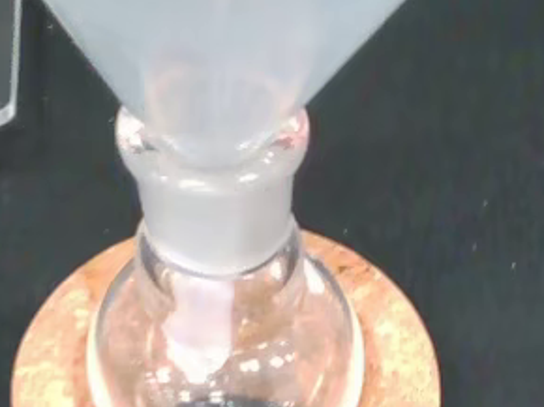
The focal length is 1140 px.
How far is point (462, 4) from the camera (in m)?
0.323
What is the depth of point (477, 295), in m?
0.260
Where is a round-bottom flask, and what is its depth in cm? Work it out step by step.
Position in the image: (224, 361)
Opposite edges: (103, 302), (350, 307)
Size in the image = sqrt((350 - 103)^2 + (307 - 302)^2) = 247 px
Physical size ≈ 4.4 cm
Distance from the camera = focal length * physical size / size in the image = 1140 * 4.4 / 247 = 20.3 cm
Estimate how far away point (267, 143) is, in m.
0.152
